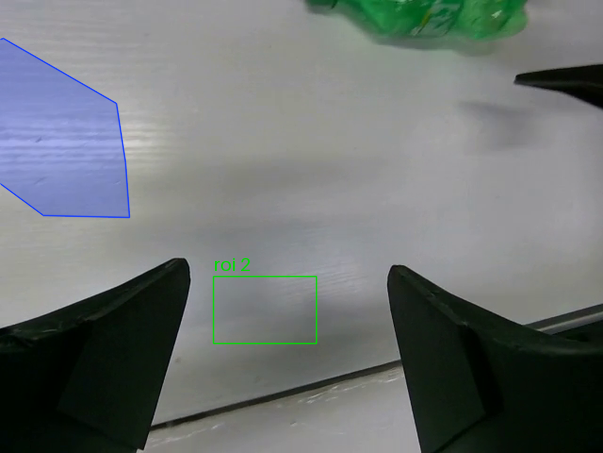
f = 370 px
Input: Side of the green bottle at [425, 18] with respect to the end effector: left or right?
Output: right
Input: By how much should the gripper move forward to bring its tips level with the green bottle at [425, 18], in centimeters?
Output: 17.8 centimeters
